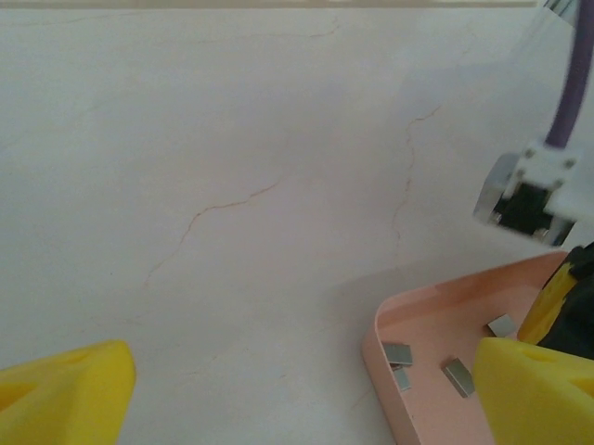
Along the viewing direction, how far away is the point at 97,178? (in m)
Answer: About 0.274 metres.
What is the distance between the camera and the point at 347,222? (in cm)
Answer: About 29.4 centimetres.
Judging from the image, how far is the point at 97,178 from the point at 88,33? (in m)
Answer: About 0.200 metres.
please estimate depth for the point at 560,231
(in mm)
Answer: About 160 millimetres.
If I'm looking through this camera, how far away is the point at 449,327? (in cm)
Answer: About 25.4 centimetres.
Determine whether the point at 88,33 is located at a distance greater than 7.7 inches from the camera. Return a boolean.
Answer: True
